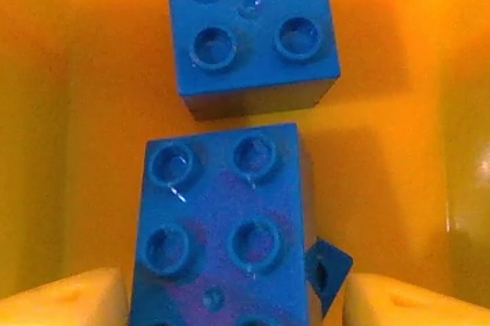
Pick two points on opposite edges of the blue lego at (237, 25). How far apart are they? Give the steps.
True span ≈ 3.0 cm
Opposite edges: (173, 33), (330, 15)
Span in pixels = √((330 - 173)² + (33 - 15)²) = 158 px
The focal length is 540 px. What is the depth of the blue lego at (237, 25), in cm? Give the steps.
Depth = focal length × true span / span in pixels = 540 × 3.0 / 158 = 10.3 cm
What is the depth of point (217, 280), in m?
0.085
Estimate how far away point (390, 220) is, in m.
0.133
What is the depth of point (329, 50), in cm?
10.2
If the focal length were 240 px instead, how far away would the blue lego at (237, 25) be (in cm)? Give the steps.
Depth = focal length × true span / span in pixels = 240 × 3.0 / 158 = 4.6 cm
